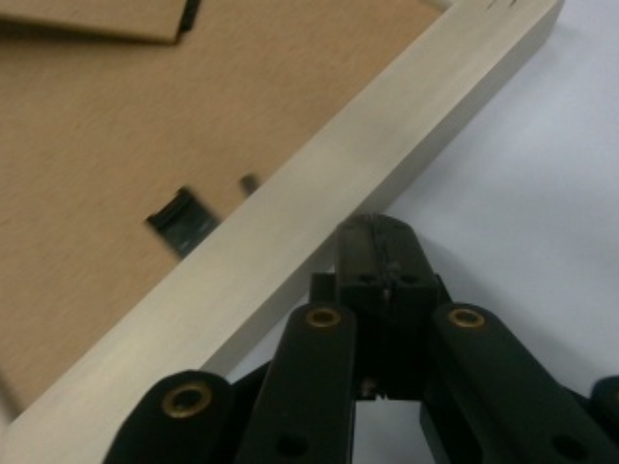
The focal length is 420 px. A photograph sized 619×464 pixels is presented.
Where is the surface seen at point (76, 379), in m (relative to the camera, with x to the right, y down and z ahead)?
(-0.063, 0.040, 0.116)

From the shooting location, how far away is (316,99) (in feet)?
0.563

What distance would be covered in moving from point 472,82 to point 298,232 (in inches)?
2.78

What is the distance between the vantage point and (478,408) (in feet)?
0.174

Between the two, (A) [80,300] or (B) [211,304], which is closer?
(B) [211,304]

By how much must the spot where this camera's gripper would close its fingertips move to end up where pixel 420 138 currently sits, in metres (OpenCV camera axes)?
(0.018, -0.033, 0.006)

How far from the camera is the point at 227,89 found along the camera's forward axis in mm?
185

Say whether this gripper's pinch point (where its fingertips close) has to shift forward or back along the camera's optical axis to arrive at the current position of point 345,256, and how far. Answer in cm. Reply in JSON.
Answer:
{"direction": "back", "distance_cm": 2.5}

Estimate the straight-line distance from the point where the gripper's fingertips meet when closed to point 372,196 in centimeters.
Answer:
1.7

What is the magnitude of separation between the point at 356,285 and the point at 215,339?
48mm

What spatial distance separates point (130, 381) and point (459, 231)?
0.110 metres

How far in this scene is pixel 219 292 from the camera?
4.45 inches

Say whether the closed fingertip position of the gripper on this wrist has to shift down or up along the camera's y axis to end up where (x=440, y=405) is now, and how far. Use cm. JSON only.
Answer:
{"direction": "down", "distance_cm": 2.3}

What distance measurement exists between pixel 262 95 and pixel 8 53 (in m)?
0.146

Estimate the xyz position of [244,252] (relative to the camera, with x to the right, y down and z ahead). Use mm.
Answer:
(-18, 6, 116)

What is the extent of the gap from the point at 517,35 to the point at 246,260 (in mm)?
115

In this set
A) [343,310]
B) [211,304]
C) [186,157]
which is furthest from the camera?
[186,157]

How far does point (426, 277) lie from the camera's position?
77 millimetres

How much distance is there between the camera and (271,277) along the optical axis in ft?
0.355

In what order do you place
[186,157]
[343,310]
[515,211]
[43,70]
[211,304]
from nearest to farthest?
[343,310] → [211,304] → [515,211] → [186,157] → [43,70]

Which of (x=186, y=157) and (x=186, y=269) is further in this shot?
(x=186, y=157)

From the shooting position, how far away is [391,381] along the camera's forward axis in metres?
0.079

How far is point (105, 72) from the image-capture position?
0.204 m

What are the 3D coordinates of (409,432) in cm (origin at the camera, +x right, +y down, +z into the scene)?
(2.9, 5.9, 12.2)

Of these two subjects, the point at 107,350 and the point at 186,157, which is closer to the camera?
the point at 107,350

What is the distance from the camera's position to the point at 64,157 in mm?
189
